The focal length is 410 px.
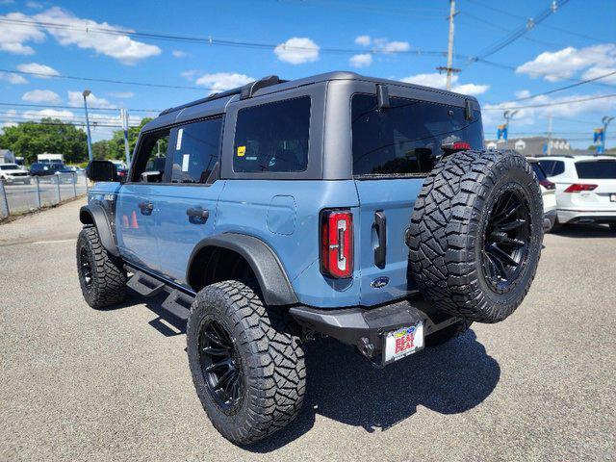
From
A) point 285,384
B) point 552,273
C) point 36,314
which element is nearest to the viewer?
point 285,384

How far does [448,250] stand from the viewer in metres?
2.04

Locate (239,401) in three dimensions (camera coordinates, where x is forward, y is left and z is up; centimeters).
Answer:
(239, 40, -99)

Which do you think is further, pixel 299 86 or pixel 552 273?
pixel 552 273

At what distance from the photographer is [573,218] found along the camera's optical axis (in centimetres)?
876

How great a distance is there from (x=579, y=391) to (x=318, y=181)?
2.51 meters

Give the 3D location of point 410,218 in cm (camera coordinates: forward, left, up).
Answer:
(230, -57, 7)

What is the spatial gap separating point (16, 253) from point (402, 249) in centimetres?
806

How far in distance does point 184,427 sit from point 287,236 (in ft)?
4.70

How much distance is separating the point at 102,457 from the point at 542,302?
4.72 m

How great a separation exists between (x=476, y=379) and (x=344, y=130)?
2.24 m

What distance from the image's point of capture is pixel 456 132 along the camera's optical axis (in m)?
2.96

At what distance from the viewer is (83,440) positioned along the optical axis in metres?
2.47

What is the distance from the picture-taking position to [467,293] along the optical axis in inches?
82.1

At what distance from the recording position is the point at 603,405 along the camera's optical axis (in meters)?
2.79

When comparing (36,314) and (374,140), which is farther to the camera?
(36,314)

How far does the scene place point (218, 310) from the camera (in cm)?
242

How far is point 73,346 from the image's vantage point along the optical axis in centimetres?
376

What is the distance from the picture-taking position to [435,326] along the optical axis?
250 centimetres

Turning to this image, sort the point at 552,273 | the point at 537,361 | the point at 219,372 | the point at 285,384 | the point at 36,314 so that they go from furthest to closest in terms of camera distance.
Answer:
1. the point at 552,273
2. the point at 36,314
3. the point at 537,361
4. the point at 219,372
5. the point at 285,384

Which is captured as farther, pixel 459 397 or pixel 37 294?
pixel 37 294

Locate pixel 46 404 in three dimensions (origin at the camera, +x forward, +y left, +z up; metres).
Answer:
(2.83, 1.79, -1.19)

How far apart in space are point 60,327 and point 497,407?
4.05m
